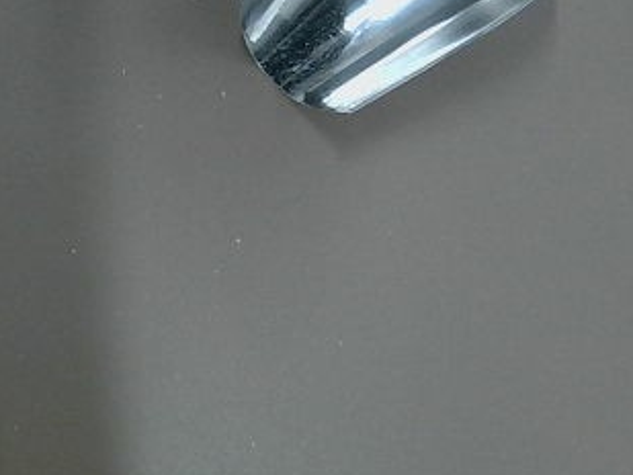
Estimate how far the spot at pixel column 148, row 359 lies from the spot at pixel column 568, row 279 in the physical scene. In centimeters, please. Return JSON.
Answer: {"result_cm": 18.0}
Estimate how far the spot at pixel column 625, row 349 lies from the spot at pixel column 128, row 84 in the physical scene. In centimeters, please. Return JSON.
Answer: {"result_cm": 23.7}
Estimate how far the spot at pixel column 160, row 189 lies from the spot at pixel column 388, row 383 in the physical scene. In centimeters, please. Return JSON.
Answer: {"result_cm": 12.6}
